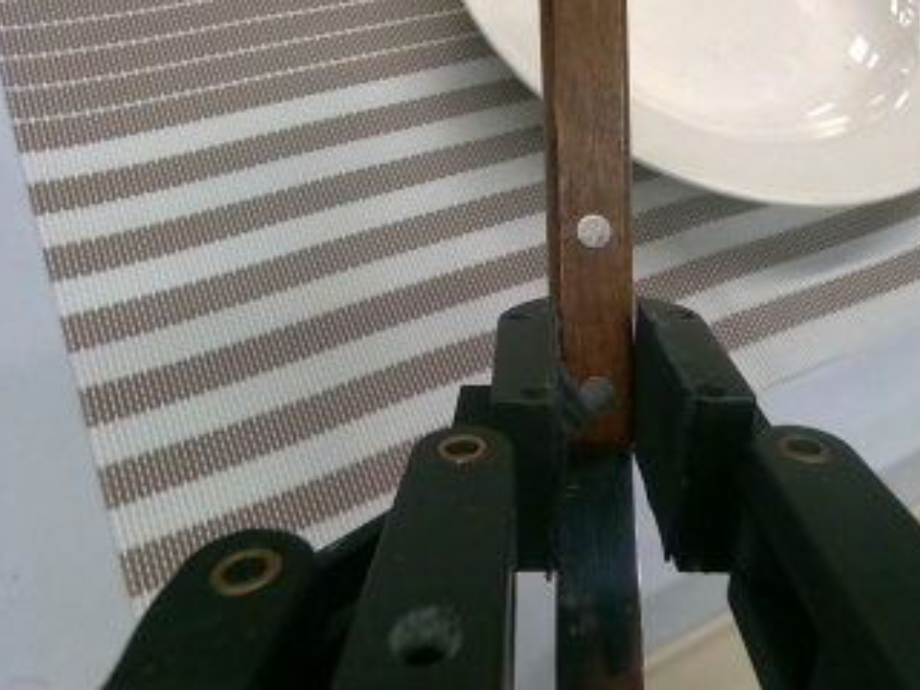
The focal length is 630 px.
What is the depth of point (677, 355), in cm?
8.3
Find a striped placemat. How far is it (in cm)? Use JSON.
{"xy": [280, 150], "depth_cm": 20.2}
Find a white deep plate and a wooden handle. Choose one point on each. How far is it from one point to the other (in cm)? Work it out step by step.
White deep plate: pixel (812, 102), depth: about 23.5 cm
Wooden handle: pixel (585, 64), depth: about 9.6 cm
Gap in the image plane: about 11.0 cm
Depth gap = 23.5 - 9.6 = 13.9 cm
Total distance = sqrt(gap in the image plane^2 + depth gap^2) = sqrt(11.0^2 + 13.9^2) = 17.7 cm
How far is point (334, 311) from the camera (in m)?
0.185
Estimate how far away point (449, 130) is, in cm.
21.5
